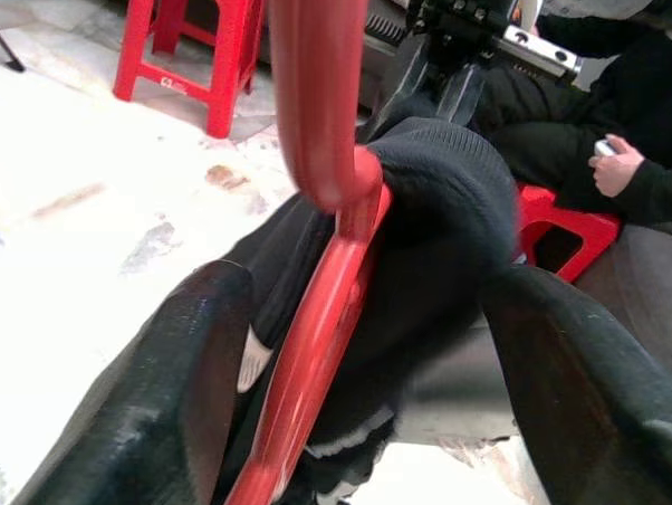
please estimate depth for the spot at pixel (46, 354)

81.3 centimeters

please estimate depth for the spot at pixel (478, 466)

97.8 centimeters

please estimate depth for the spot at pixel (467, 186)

9.2 centimeters

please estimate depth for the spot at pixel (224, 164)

127.4 centimeters

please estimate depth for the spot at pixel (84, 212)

100.6 centimeters

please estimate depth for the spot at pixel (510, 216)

9.6 centimeters

